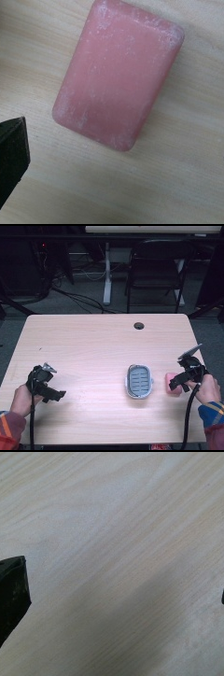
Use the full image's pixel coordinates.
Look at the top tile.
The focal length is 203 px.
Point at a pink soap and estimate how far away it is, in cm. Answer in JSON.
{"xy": [118, 74], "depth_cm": 10.9}
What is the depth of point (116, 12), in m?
0.10
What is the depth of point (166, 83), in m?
0.14
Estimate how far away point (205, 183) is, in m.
0.14
